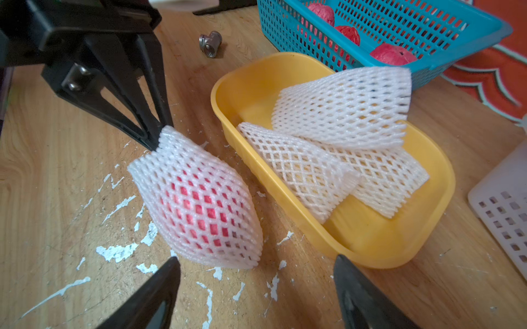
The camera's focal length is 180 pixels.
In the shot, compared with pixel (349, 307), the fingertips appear higher.
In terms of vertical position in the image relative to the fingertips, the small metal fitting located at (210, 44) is further up.
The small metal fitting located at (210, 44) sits 14 inches from the gripper's fingertips.
